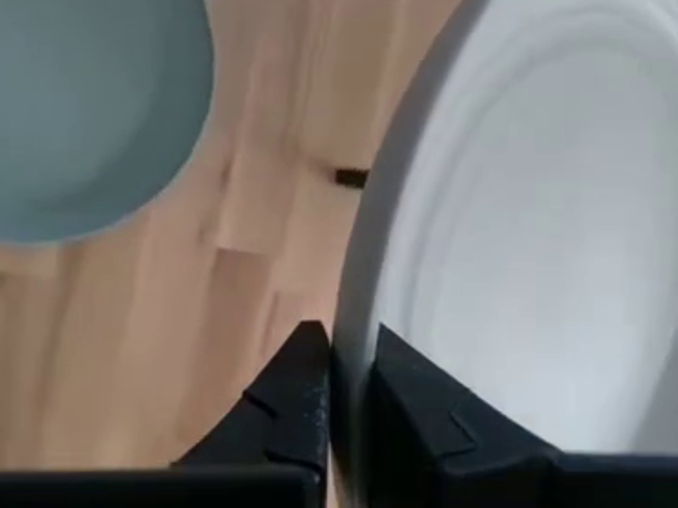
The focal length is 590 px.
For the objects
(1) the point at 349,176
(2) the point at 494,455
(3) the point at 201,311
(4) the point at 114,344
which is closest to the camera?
(2) the point at 494,455

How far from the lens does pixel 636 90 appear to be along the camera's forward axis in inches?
6.50

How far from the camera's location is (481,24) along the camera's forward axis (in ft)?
0.328

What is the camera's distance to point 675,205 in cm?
19.0

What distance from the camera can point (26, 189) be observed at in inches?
11.39

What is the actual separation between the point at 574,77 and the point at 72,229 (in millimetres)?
244

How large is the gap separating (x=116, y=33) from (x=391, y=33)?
0.179 meters

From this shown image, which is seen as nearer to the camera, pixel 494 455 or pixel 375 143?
pixel 494 455

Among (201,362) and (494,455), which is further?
(201,362)

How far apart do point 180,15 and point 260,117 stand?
0.243 ft

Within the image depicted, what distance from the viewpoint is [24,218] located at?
0.286m

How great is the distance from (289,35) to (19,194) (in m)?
0.180

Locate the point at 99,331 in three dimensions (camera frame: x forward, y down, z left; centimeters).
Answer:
(32.4, 4.4, 13.6)

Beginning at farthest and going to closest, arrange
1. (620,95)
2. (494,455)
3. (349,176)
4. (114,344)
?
(349,176) → (114,344) → (620,95) → (494,455)

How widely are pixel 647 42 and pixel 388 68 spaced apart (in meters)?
0.248

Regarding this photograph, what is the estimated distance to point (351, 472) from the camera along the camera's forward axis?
0.297 feet

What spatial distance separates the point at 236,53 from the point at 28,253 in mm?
161

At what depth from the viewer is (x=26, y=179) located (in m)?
0.289

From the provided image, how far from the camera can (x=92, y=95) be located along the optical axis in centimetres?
29.9

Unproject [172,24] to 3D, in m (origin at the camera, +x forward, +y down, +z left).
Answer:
(0.310, -0.124, 0.090)

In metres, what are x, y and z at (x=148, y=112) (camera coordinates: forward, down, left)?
(0.314, -0.078, 0.104)

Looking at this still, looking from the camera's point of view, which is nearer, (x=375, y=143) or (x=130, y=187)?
(x=130, y=187)

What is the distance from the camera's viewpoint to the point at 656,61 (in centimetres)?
16.5
